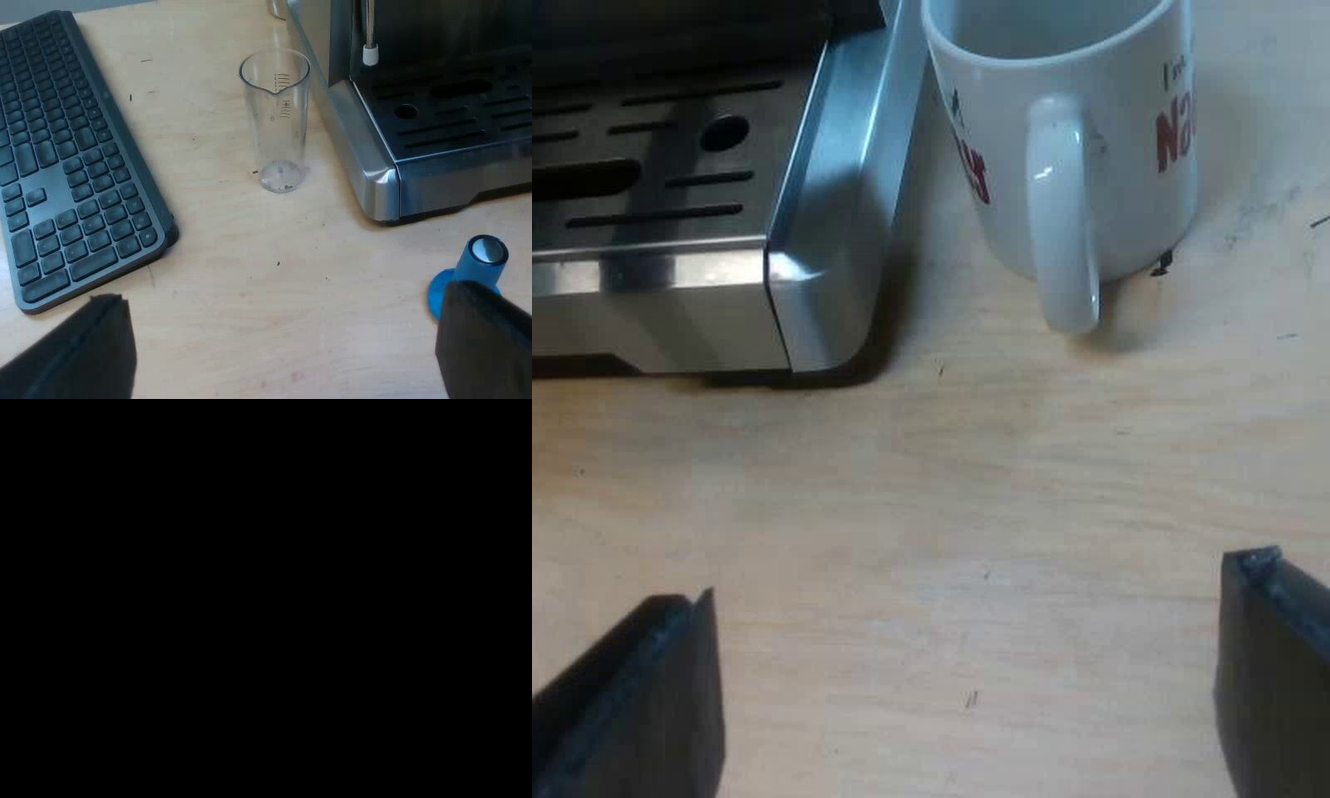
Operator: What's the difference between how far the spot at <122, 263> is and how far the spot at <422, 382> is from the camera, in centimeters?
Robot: 5.9 cm.
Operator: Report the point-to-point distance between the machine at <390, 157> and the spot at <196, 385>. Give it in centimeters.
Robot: 21.7 cm.
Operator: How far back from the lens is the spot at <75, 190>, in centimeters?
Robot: 44.1 cm.
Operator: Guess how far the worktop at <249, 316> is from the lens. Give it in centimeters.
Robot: 36.9 cm.
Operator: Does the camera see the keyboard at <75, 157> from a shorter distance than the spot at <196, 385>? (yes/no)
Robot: No.
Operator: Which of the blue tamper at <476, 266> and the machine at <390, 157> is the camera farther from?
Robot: The machine.
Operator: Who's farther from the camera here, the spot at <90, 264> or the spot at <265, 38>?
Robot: The spot at <265, 38>.
